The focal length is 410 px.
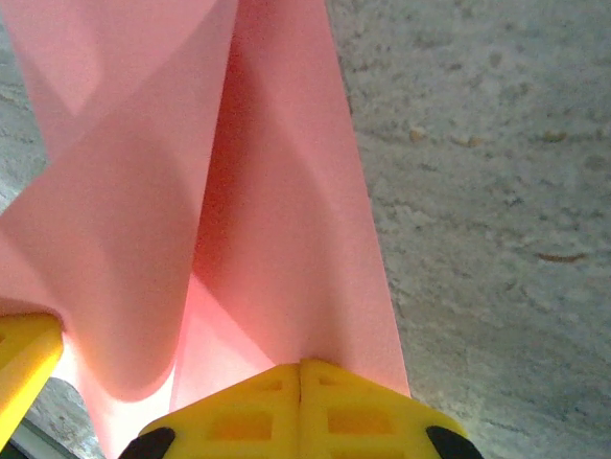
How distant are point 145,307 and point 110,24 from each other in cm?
6.8

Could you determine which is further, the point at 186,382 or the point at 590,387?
the point at 186,382

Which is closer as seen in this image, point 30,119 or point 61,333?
point 61,333

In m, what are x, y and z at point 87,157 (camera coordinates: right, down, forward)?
(-0.052, -0.017, 0.096)

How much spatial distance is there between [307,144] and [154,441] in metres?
0.05

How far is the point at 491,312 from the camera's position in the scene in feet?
0.22

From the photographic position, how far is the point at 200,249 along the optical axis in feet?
0.32

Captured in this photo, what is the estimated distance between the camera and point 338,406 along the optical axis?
0.07 m

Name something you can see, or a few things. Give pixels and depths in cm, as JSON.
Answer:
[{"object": "paper", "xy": [273, 185], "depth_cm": 8.0}]

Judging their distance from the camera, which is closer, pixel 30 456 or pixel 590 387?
pixel 590 387

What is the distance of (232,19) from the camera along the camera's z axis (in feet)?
0.24

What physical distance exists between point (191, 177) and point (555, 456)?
8.6 centimetres

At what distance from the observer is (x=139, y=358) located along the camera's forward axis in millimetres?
108

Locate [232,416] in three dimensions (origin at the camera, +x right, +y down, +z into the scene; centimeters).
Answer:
(-1.3, 3.3, 7.1)

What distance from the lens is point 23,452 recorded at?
283mm

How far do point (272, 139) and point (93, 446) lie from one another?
0.20 m

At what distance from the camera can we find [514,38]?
53mm

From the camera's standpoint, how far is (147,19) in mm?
85
